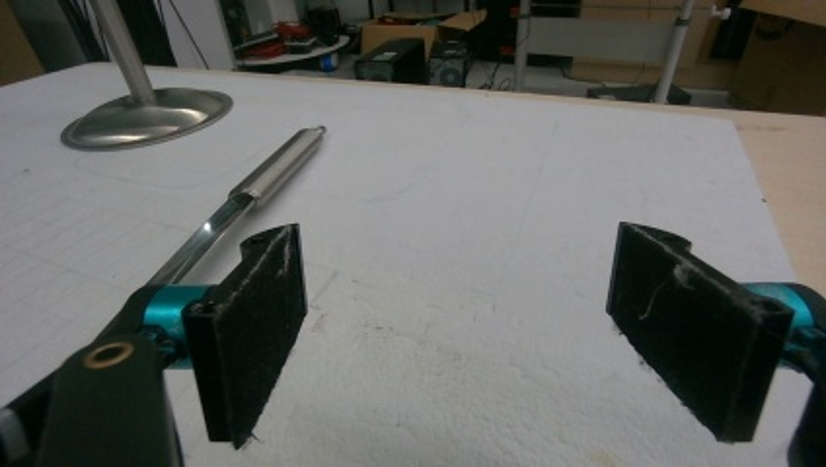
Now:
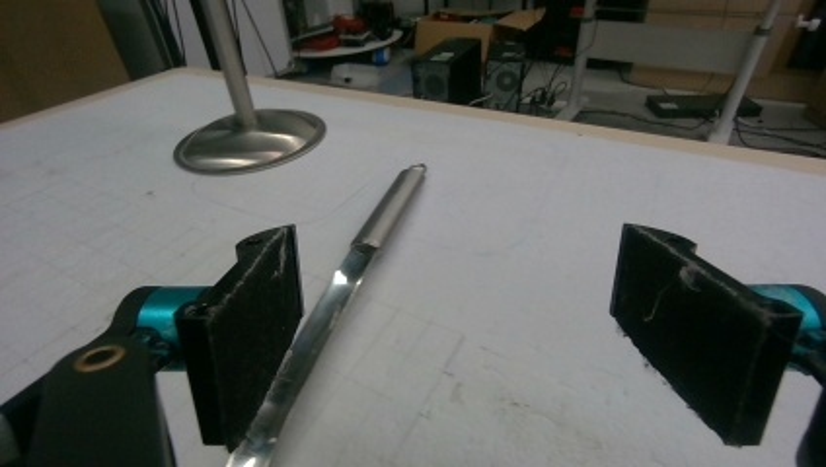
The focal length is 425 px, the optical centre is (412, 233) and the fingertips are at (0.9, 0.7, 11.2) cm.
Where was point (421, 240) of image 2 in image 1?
[310, 191]
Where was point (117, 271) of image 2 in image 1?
out of view
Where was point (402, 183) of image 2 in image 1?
[295, 142]
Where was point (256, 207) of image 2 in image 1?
[142, 176]
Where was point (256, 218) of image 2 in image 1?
[141, 186]
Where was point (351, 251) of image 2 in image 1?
[227, 202]
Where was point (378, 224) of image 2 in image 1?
[262, 177]
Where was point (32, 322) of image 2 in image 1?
out of view
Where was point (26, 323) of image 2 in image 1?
out of view
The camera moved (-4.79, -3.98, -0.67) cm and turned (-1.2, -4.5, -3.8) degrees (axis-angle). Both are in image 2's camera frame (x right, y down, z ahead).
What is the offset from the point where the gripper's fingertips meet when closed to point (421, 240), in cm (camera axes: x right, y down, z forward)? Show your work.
Match in image 1: (310, 191)
Lens distortion: small
Without the rotation = (310, 191) rotated by (1.2, 4.5, 3.8) degrees = (348, 177)
Shift in x = 348 - 421 = -73 px
Pixels from centre = 348 - 412 = -64 px
Depth = (focal length * move right - pixels from centre * move ahead) / shift = (425 * (-4.79) - (-64) * (-0.67)) / (-73) = (-2035.75 - 42.88) / (-73) = -2078.63 / (-73) = 28.5 cm
Right of the camera = (x - centre x) * depth / focal length = (421 - 412) * 28.5 / 425 = 0.6 cm
Down from the camera = (y - centre y) * depth / focal length = (240 - 233) * 28.5 / 425 = 0.5 cm
From the fingertips = (right, down, depth) - fingertips = (0.6, 0.5, 28.5) - (0.9, 0.7, 11.2) = (-0.3, -0.2, 17.3) cm
Between the fingers? no
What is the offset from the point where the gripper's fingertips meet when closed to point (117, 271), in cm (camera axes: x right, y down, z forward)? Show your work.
Match in image 1: out of view, so can't triangulate
Depth by eye: about 27.3 cm
Right of the camera: about -19.1 cm
Down from the camera: about 2.5 cm
From the fingertips = (right, down, depth) - fingertips = (-19.1, 2.5, 27.3) - (0.9, 0.7, 11.2) = (-20.0, 1.8, 16.1) cm
Between the fingers? no
